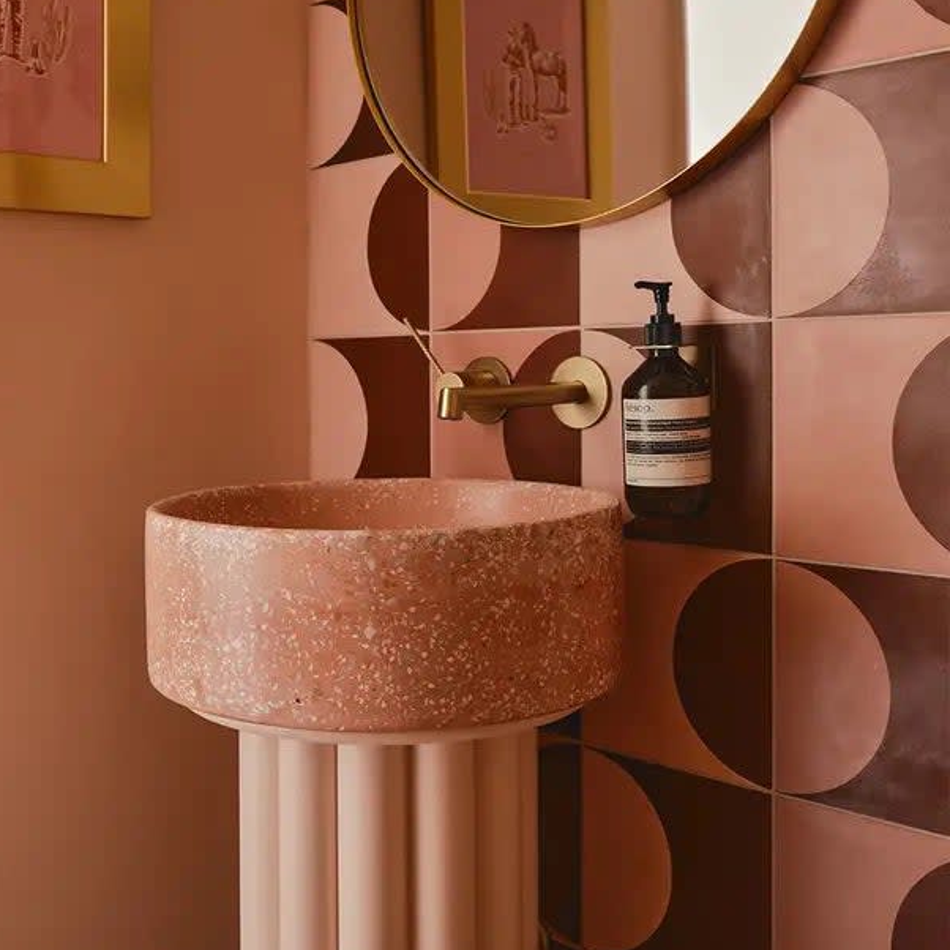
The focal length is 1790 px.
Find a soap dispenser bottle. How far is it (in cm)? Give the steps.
Position in the image: (666, 422)
Edge pixels: (660, 281), (669, 513)
Apparent span = √((669 − 660)² + (513 − 281)²) = 232 px
Actual span ≈ 20.1 cm
Depth = focal length × actual span ÷ apparent span = 1790 × 20.1 ÷ 232 = 155.1 cm
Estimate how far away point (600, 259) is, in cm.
168.5
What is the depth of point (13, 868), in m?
1.76
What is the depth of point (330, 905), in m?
1.51
